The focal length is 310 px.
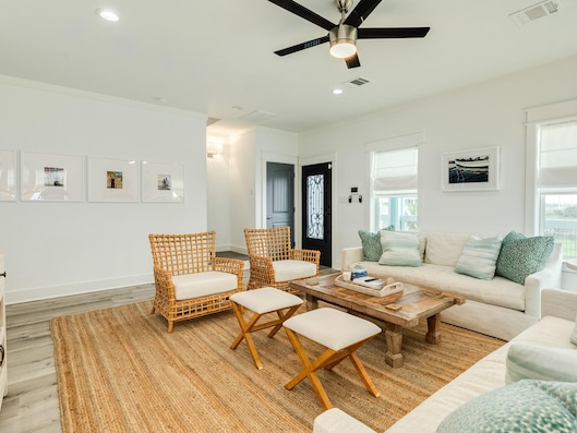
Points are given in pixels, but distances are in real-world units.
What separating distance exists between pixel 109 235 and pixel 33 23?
2618mm

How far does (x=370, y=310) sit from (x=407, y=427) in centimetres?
118

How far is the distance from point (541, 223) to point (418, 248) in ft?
4.44

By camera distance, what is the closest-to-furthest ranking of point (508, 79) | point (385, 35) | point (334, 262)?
point (385, 35) < point (508, 79) < point (334, 262)

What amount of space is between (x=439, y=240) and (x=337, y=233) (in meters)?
2.18

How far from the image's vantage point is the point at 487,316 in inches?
105

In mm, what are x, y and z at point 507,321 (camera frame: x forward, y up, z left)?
(2547, -895, -1879)

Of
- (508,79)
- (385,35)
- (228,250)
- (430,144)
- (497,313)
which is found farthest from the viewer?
(228,250)

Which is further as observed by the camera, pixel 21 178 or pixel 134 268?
pixel 134 268

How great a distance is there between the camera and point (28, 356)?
8.51 feet

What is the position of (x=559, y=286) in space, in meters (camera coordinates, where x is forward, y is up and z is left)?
(3.00, -0.71, -2.76)

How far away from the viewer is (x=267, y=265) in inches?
140

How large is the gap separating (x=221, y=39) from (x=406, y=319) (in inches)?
111

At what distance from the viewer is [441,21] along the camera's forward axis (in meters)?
2.45

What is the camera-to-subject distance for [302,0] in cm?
231

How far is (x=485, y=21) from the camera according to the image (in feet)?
7.95

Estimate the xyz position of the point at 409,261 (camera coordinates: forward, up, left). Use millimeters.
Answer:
(3529, -517, -1412)

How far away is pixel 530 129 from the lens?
10.8 feet

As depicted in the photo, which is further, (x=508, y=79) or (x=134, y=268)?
(x=134, y=268)

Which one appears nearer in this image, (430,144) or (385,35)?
(385,35)

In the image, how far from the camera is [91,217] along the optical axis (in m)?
4.42

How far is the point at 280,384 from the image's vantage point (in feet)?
6.82

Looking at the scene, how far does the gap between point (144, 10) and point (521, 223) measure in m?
4.25
